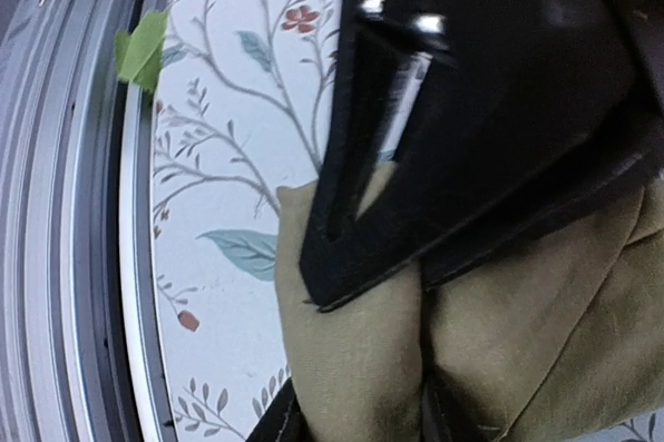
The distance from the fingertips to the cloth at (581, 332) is 6.1 centimetres.
